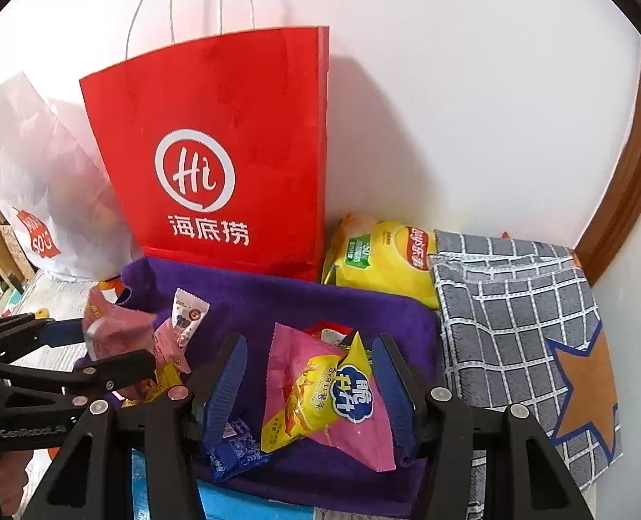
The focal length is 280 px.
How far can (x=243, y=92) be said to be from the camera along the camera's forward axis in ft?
0.535

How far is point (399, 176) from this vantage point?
0.321 m

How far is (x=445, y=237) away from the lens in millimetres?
312

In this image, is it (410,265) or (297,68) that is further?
(410,265)

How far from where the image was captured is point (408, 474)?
0.158 meters

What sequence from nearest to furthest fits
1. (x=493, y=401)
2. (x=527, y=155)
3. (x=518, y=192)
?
(x=493, y=401) → (x=527, y=155) → (x=518, y=192)

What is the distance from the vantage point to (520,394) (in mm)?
204

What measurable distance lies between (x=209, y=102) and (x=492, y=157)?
12.35 inches

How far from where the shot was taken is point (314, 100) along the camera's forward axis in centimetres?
16.2

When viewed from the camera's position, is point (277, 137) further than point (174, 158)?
No

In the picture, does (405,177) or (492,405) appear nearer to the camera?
(492,405)

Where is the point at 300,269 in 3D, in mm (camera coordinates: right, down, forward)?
(-20, 10, 286)

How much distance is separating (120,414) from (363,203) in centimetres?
33.8

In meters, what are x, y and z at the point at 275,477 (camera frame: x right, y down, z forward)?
(-0.036, 0.180, 0.178)

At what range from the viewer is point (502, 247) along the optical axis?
299 mm

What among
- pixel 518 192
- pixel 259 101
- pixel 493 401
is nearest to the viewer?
pixel 259 101

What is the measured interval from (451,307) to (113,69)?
36.9cm

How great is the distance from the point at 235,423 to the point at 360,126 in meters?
0.321

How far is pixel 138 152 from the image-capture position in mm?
205

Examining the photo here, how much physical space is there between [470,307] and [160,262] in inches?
13.69

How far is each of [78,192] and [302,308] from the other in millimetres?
307

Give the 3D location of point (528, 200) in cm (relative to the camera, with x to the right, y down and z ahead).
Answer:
(29.7, -8.6, 31.2)

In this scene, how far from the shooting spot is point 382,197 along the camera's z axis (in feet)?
1.131
